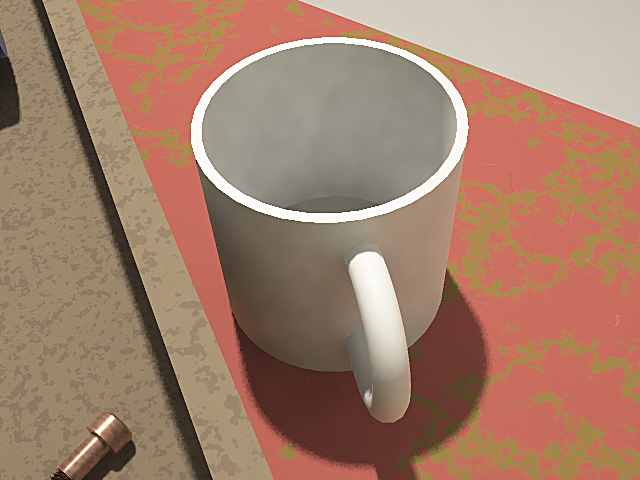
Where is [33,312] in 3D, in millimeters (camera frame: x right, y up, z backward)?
(-102, -26, -254)

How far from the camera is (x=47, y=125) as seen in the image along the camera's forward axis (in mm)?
319

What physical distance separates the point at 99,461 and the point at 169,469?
22mm

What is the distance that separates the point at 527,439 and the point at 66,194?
0.650 ft

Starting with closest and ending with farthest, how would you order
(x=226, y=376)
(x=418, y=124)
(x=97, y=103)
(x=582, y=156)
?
1. (x=226, y=376)
2. (x=97, y=103)
3. (x=418, y=124)
4. (x=582, y=156)

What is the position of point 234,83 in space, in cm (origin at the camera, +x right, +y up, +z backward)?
(-2.7, 4.9, -22.2)

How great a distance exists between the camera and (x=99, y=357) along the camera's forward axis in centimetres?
24.1

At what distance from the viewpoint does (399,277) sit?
0.205 metres

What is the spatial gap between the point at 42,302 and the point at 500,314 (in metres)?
0.163

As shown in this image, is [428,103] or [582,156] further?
[582,156]

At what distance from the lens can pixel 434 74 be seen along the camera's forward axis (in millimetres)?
215

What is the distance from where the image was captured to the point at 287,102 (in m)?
0.242

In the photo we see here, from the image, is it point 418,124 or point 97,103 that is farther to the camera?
point 418,124

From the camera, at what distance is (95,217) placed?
0.282 meters

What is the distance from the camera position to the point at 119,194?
18.9cm

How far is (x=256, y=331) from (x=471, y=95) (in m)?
0.158

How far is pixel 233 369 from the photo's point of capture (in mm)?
239

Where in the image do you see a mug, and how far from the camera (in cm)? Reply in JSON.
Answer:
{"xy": [334, 160], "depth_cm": 26.7}
